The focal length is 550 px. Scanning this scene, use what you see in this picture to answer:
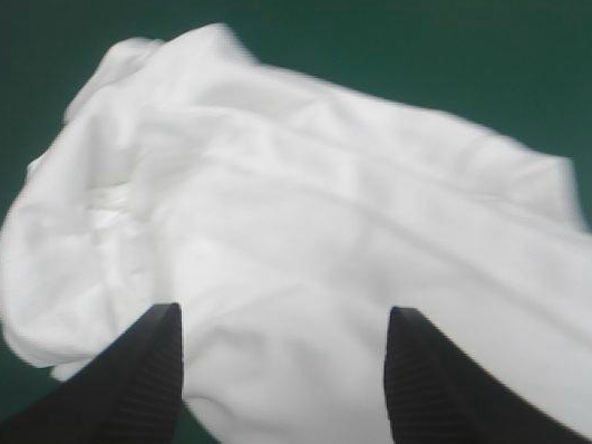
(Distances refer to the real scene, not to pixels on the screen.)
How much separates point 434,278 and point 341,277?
1.61 inches

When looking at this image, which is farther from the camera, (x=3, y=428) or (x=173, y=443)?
(x=173, y=443)

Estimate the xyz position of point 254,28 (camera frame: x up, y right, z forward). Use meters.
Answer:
(0.105, -0.022, 0.296)

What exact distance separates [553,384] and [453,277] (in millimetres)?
49

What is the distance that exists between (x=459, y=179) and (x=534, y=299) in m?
0.056

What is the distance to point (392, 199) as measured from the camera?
0.237 m

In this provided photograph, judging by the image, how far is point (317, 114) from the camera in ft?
0.856

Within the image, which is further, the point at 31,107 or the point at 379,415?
the point at 31,107

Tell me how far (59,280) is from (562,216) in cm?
22.2

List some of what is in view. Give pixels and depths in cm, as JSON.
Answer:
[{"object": "T-shirt", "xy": [301, 248], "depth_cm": 25.3}]

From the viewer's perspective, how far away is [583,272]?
20.0 centimetres

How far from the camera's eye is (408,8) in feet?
0.828

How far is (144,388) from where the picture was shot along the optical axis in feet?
0.307

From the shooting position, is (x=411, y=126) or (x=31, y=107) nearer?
(x=411, y=126)

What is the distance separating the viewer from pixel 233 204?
10.41 inches

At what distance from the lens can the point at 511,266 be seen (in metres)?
0.209

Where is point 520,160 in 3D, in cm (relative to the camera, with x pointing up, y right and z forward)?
(2.4, 8.7, 21.8)

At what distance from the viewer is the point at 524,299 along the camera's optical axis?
0.205 m
